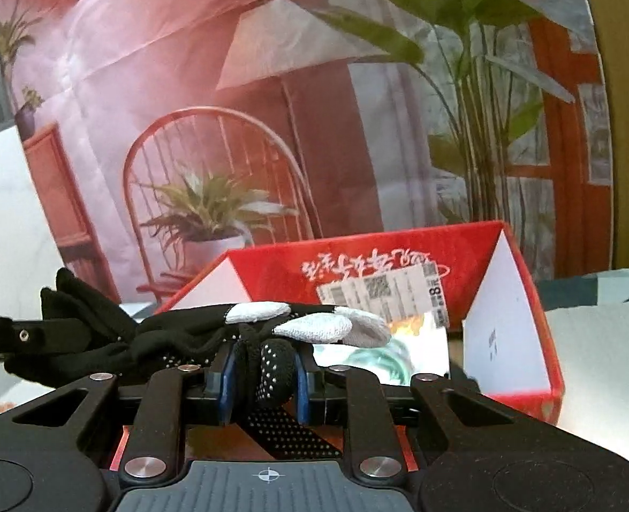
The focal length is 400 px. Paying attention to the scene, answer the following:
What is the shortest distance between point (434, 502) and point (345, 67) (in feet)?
1.952

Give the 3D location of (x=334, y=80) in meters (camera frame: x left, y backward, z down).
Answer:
(-0.035, -0.566, -0.264)

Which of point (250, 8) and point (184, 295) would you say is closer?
point (184, 295)

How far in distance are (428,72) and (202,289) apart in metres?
0.429

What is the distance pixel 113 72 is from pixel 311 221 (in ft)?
1.618

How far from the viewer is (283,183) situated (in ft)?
2.188

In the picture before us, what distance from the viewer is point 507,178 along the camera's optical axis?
54.5 centimetres

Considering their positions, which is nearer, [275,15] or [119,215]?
[275,15]

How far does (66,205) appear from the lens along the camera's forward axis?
845 millimetres

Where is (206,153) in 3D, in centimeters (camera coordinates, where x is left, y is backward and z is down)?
(19.1, -68.3, -18.4)

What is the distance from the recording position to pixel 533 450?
57mm

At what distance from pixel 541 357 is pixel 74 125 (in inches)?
36.19

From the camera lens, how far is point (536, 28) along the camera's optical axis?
43.5 cm

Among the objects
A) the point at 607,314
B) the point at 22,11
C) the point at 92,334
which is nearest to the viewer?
the point at 92,334

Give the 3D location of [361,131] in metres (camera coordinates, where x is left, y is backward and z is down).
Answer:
(-0.074, -0.591, -0.189)

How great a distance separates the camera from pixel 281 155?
0.644 metres

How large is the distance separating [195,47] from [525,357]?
2.150ft

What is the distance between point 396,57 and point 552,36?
24.2 cm

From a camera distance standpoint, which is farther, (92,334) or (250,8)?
(250,8)

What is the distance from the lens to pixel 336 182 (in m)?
0.640

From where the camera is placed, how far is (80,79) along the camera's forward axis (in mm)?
684

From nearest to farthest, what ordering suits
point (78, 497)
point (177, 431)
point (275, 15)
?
point (78, 497), point (177, 431), point (275, 15)

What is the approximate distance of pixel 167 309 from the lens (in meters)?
0.352
